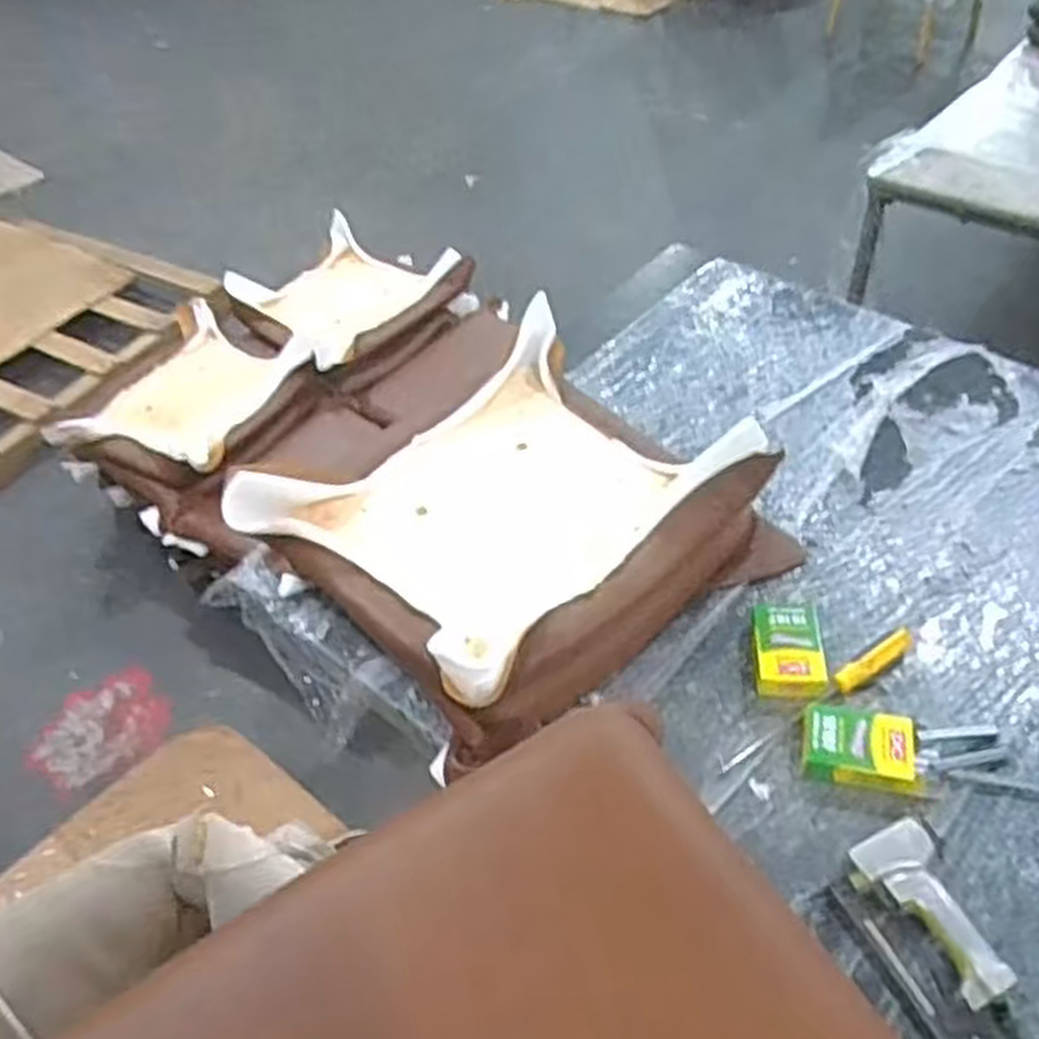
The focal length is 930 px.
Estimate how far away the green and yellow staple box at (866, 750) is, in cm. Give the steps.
Edge pixels: (801, 740), (917, 748)
Real span ≈ 12.7 cm
Apparent span = sqrt((917 - 801)^2 + (748 - 740)^2) = 116 px
Depth = focal length * real span / apparent span = 930 * 12.7 / 116 = 101.8 cm
